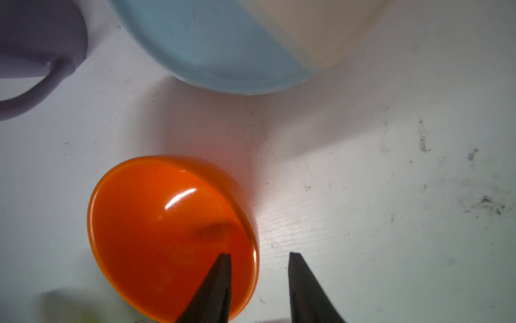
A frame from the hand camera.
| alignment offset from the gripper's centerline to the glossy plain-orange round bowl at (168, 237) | Left by 7.5cm and down by 3.1cm. |
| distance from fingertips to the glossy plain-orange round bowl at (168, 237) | 9.2cm. |
